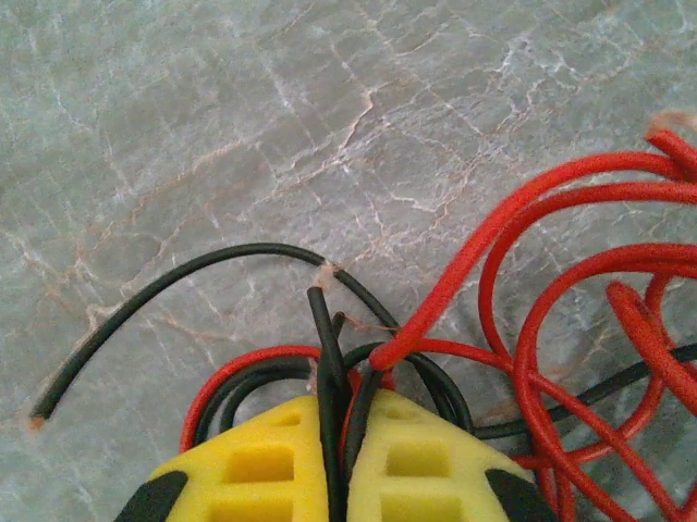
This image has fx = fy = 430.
more distant: the spot at pixel (420, 426) or the spot at pixel (132, 250): spot at pixel (132, 250)
true distance the spot at pixel (132, 250) to the spot at pixel (141, 363) (cm): 3.4
depth reading for the spot at pixel (614, 430) (cm): 11.1
camera range to the spot at pixel (219, 342) (cm): 12.3
the spot at pixel (141, 363) depth (cm): 12.4
estimated depth of the spot at pixel (428, 60) (cm): 13.0
